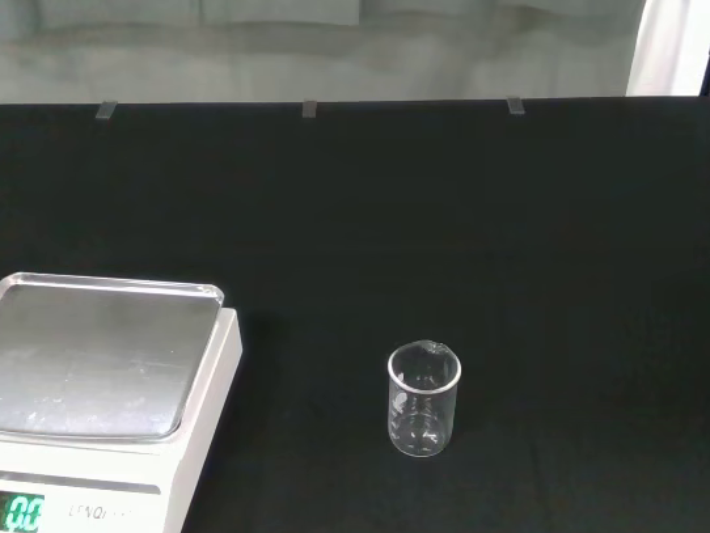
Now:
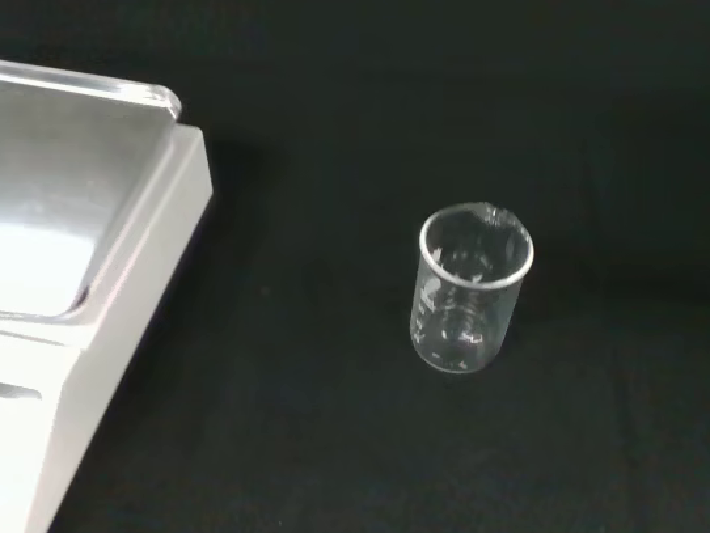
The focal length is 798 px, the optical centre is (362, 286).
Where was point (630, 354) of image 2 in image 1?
[537, 433]
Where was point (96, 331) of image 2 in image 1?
[186, 446]
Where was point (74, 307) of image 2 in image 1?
[173, 430]
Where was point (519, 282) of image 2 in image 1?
[454, 387]
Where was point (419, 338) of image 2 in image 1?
[396, 436]
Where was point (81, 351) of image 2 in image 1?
[180, 460]
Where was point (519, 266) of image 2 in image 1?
[453, 377]
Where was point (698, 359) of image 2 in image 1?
[583, 433]
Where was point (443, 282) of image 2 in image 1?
[406, 393]
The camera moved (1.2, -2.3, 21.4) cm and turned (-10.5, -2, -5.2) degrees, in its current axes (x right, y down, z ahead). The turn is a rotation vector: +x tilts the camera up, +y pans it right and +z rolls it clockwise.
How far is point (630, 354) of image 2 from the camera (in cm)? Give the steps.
In image 1: (537, 433)
Lens distortion: small
Without the rotation = (537, 433) rotated by (10.5, 2, 5.2) degrees = (556, 302)
Parallax in x = 556 - 630 = -74 px
Pixels from centre = 556 - 362 = 194 px
Depth = (focal length × move right - pixels from centre × move ahead) / parallax = (798 × 1.2 - 194 × 21.4) / (-74) = (957.6 - 4151.6) / (-74) = -3194 / (-74) = 43.2 cm
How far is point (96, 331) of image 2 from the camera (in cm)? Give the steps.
In image 1: (186, 446)
Lens distortion: small
Without the rotation = (186, 446) rotated by (10.5, 2, 5.2) degrees = (211, 282)
Parallax in x = 211 - 96 = 115 px
Pixels from centre = 211 - 362 = -151 px
Depth = (focal length × move right - pixels from centre × move ahead) / parallax = (798 × 1.2 - (-151) × 21.4) / 115 = (957.6 - (-3231.4)) / 115 = 4189 / 115 = 36.4 cm
